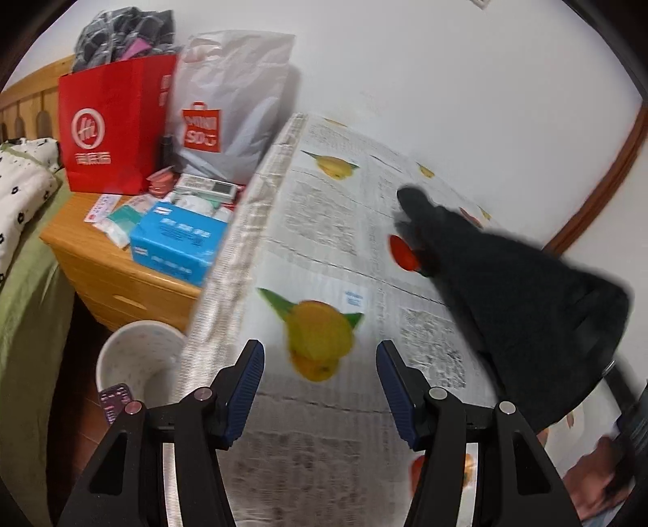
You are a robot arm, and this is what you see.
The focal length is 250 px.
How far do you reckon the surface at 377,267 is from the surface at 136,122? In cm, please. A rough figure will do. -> 44 cm
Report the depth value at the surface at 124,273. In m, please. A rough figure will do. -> 0.30 m
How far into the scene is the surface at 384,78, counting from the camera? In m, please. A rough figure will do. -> 0.39 m
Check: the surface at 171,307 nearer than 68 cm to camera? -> yes
